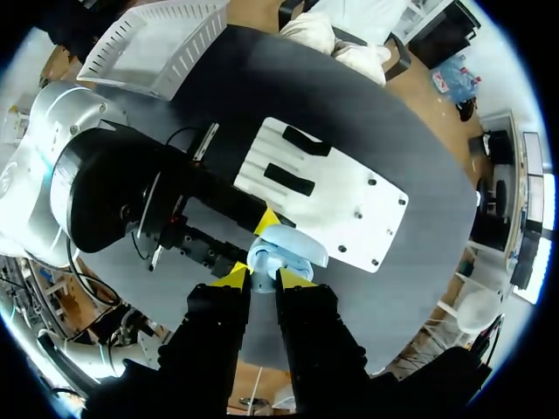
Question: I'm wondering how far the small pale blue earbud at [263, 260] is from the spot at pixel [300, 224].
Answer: Just about 166 mm.

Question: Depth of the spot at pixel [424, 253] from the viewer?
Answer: About 300 mm.

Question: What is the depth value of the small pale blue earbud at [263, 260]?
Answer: 121 mm from the camera.

